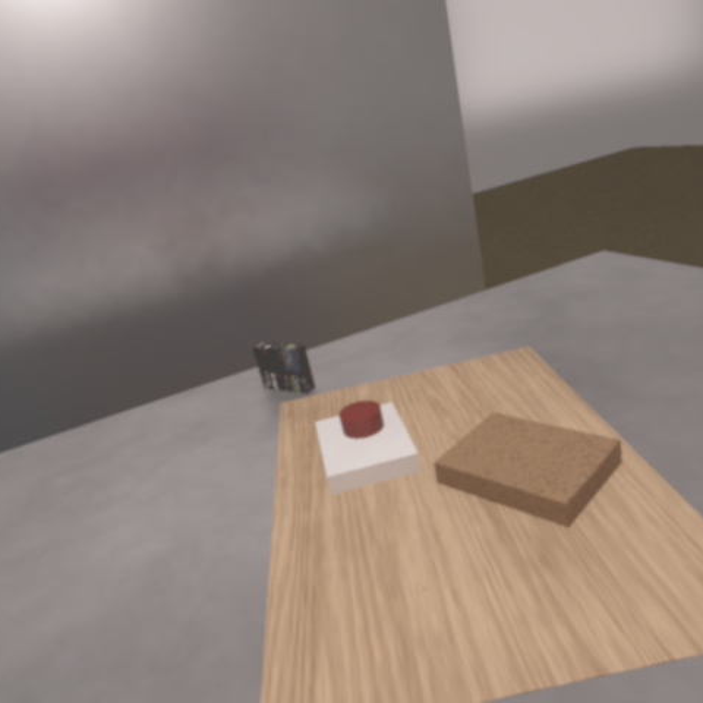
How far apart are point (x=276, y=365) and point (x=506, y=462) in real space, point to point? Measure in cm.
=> 24.0
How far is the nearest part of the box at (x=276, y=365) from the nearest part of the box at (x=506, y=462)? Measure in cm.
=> 17.4
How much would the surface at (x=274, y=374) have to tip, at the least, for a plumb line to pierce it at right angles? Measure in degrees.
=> 90
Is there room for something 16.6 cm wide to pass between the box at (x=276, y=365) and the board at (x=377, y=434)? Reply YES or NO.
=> NO
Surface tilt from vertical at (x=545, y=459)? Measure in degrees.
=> 90
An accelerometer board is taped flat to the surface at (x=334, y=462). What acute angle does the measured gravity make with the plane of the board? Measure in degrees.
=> 90
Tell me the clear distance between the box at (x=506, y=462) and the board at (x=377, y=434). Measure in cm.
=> 1.7
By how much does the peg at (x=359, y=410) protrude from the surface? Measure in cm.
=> 1.3
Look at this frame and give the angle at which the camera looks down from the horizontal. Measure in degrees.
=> 21
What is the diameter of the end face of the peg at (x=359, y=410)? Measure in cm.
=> 2.8
